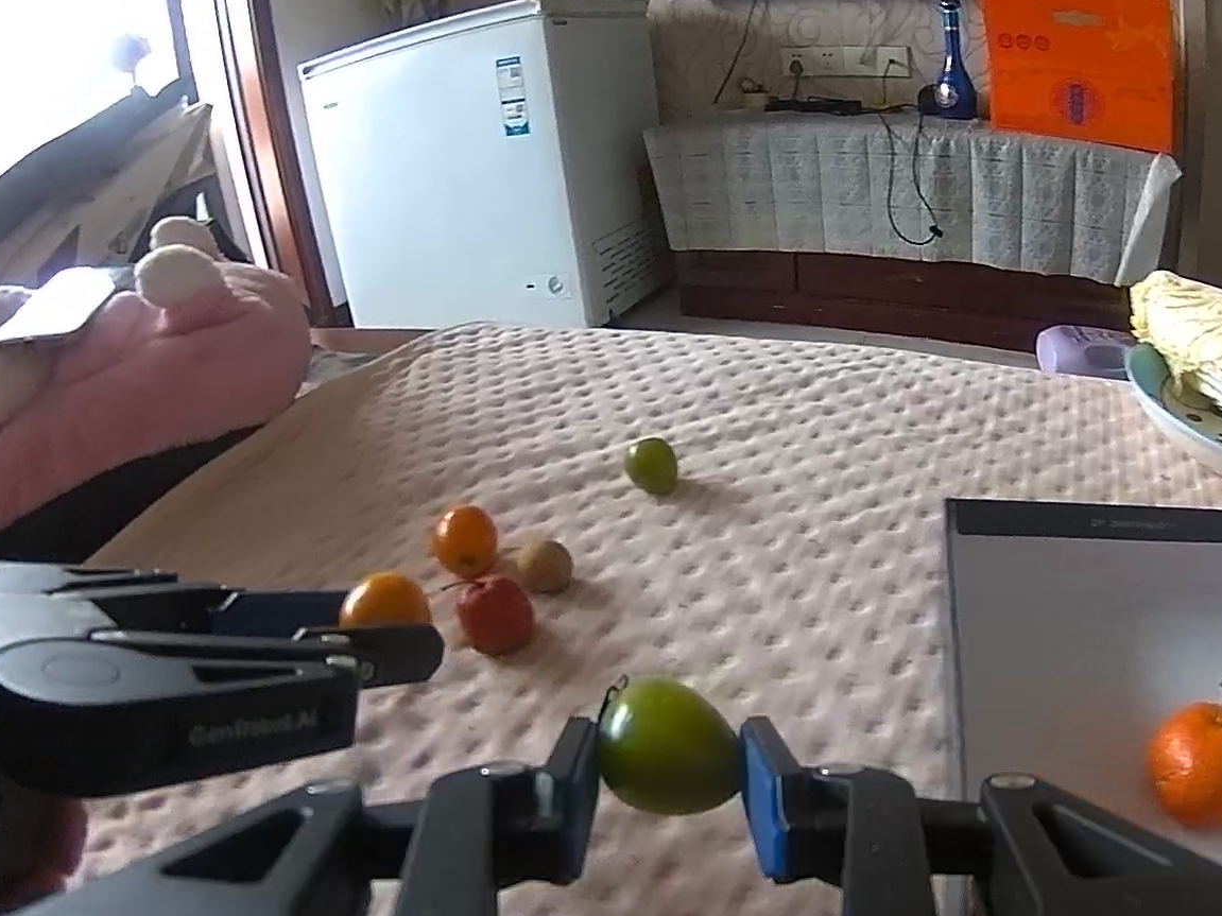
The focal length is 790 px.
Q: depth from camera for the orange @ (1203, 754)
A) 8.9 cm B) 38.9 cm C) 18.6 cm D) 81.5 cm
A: C
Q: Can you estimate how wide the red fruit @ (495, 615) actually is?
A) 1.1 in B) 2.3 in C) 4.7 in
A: A
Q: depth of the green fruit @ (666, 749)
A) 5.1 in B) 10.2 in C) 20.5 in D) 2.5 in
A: A
